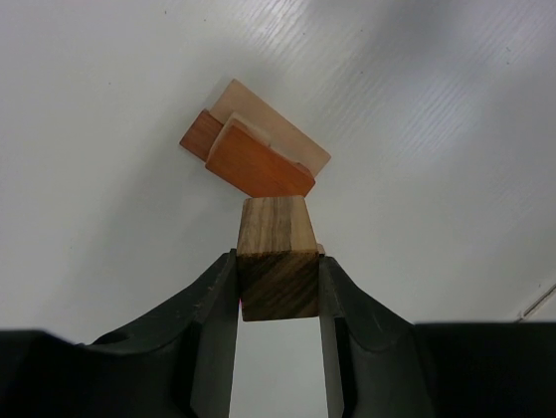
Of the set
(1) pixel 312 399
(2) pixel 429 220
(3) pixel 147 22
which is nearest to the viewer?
(3) pixel 147 22

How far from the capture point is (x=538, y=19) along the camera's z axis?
10.88 inches

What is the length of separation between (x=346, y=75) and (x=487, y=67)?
10.9 centimetres

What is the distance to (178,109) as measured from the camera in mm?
284

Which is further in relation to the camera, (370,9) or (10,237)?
(10,237)

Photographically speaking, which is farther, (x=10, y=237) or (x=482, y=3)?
(x=10, y=237)

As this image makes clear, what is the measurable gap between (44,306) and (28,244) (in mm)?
57

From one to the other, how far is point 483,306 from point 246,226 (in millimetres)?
309

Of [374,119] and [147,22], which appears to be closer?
[147,22]

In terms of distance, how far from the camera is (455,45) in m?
0.28

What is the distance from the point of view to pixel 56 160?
291 millimetres

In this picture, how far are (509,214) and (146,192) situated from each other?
30.7 centimetres

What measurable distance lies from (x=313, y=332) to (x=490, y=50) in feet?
0.91

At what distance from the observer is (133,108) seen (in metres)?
0.28

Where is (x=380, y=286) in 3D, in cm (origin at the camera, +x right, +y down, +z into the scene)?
(9.3, 7.0, 34.9)

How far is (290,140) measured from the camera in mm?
283

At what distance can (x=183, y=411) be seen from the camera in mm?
73

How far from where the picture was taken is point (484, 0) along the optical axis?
26.9 cm

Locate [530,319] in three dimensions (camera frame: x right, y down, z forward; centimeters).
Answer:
(25.2, 11.1, 37.3)

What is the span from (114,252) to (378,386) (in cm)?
30.6

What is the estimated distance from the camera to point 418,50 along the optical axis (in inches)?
10.98

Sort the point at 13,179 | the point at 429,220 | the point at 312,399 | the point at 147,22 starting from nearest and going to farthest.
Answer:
the point at 147,22
the point at 13,179
the point at 429,220
the point at 312,399

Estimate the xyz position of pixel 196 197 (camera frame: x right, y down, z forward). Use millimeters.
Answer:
(-63, -9, 308)
